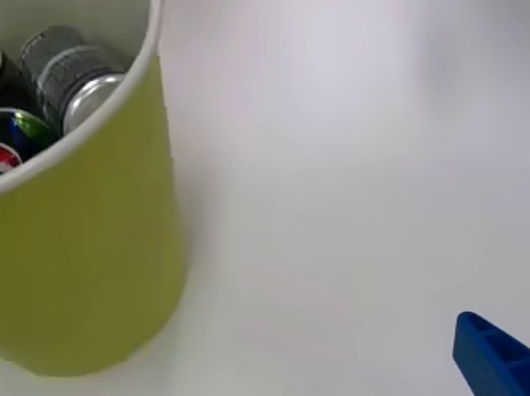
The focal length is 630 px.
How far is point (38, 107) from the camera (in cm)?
36.7
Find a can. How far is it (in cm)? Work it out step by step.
Pixel: (66, 78)
Opposite edges: (37, 100), (93, 43)
Size in pixels = √((93 − 37)² + (100 − 43)²) = 80 px
True size ≈ 4.4 cm
Distance from the camera = focal length × true size / size in pixels = 630 × 4.4 / 80 = 34.6 cm
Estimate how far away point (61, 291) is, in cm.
30.9
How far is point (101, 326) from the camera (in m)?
0.363
